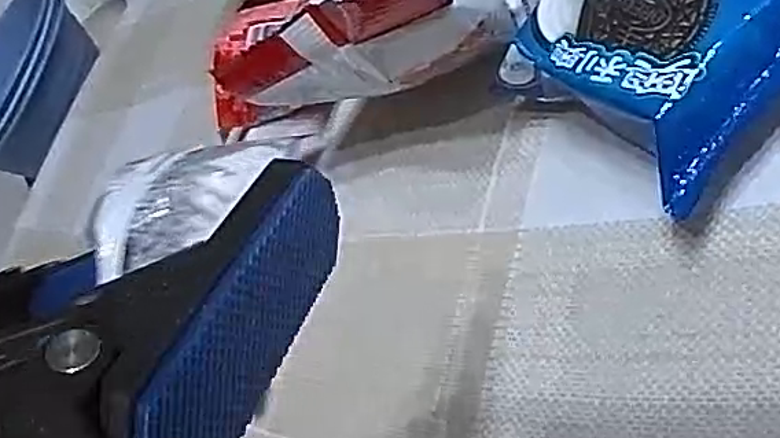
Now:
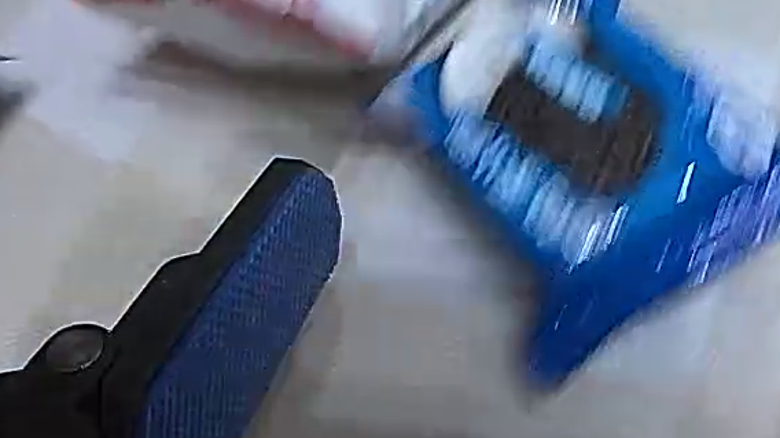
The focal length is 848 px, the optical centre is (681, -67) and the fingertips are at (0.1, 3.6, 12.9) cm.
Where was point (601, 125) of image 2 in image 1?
out of view
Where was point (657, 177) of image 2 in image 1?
[722, 10]
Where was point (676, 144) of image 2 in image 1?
out of view
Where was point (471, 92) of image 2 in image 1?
[562, 22]
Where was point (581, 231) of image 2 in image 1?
[669, 78]
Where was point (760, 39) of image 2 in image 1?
out of view
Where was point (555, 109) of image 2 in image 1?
[626, 1]
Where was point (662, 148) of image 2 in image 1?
out of view
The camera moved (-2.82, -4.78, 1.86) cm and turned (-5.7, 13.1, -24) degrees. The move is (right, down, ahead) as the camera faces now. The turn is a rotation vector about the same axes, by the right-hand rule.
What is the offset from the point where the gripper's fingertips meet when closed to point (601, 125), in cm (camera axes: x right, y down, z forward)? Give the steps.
Same point in image 1: out of view, so can't triangulate
Depth ≈ 14.9 cm
Right of the camera = (x - centre x) * depth / focal length = (601 - 681) * 14.9 / 848 = -1.4 cm
Down from the camera = (y - centre y) * depth / focal length = (125 - (-67)) * 14.9 / 848 = 3.4 cm
From the fingertips = (right, down, depth) - fingertips = (-1.4, 3.4, 14.9) - (0.1, 3.6, 12.9) = (-1.5, -0.2, 2.0) cm
Between the fingers? no
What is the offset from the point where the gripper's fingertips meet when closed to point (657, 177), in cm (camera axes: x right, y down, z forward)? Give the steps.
Same point in image 1: (722, 10)
Lens distortion: small
With the camera's turn undone = (722, 10) rotated by (5.7, -13.1, 24) degrees = (514, -102)
Parallax in y = -102 - 177 = -279 px
Pixels from centre = -102 - (-67) = -35 px
Depth = (focal length * move down - pixels from centre * move ahead) / parallax = (848 * (-4.78) - (-35) * 1.86) / (-279) = (-4053.44 - (-65.1)) / (-279) = -3988.34 / (-279) = 14.3 cm
Right of the camera ≈ -0.4 cm
Down from the camera ≈ 4.3 cm
From the fingertips = (right, down, depth) - fingertips = (-0.4, 4.3, 14.3) - (0.1, 3.6, 12.9) = (-0.5, 0.7, 1.4) cm
Between the fingers? maybe
